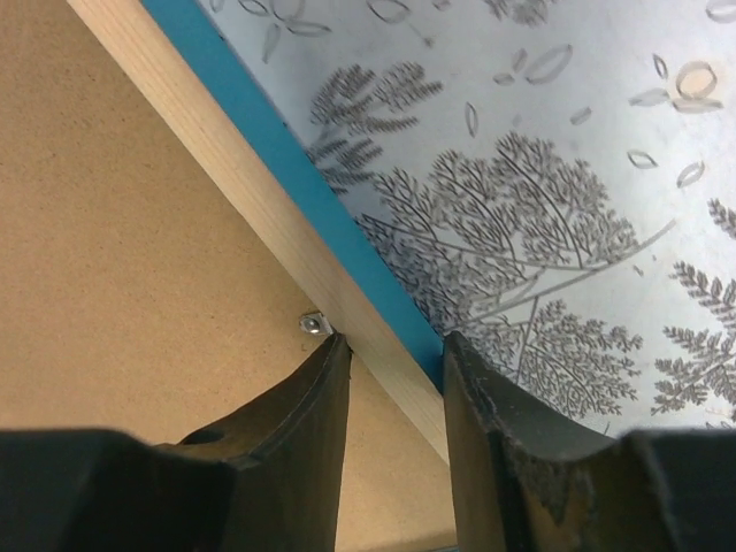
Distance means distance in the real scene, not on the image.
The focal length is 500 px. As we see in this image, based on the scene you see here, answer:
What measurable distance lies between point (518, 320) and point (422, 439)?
60mm

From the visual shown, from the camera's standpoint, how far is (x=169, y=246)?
153mm

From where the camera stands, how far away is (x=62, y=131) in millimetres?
141

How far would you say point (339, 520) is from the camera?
214mm

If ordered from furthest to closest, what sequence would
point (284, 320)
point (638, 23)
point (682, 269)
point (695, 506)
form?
point (284, 320), point (682, 269), point (638, 23), point (695, 506)

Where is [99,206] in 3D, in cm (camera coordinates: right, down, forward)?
(-7.9, -2.0, 15.1)

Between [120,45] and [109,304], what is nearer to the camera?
[120,45]

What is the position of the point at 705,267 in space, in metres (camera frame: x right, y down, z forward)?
(0.089, -0.002, 0.125)

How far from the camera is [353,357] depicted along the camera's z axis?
0.162 metres

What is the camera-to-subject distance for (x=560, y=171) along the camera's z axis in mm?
122

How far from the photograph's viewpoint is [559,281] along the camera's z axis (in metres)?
0.137

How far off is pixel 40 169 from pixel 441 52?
0.118 meters

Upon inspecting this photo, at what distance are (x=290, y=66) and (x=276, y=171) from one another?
0.026 metres

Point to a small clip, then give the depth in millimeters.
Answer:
(314,326), 157 millimeters

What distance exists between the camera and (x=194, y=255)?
153 millimetres

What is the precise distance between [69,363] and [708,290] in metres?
0.213

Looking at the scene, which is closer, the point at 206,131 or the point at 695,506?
the point at 695,506

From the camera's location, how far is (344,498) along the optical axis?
204 millimetres
